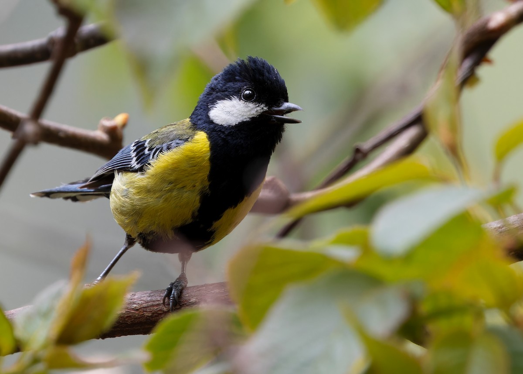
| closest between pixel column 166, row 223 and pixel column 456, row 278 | pixel column 456, row 278 |
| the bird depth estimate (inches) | 10.0 |
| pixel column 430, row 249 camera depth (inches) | 5.0 |
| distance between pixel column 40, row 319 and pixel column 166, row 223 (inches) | 4.7 |
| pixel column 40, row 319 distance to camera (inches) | 5.4 |
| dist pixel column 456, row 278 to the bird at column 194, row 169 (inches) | 5.4 |
